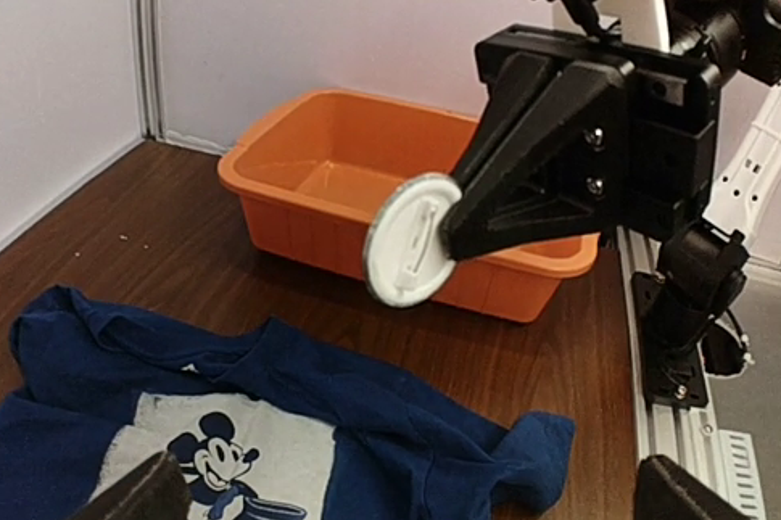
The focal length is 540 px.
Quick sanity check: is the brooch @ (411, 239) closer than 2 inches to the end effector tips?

no

